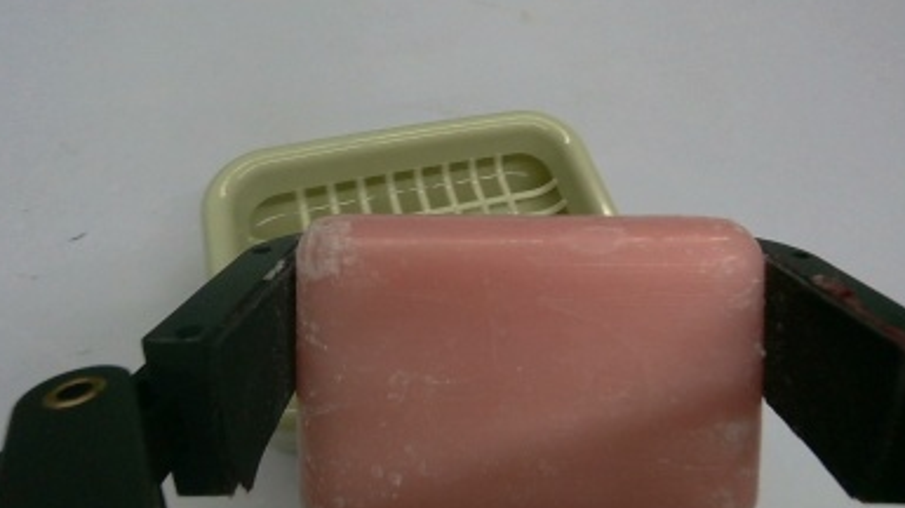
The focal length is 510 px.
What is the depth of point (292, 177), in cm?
15.9
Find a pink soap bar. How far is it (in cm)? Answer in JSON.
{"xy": [530, 346], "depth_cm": 7.4}
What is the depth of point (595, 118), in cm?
22.5
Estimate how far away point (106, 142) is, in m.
0.18
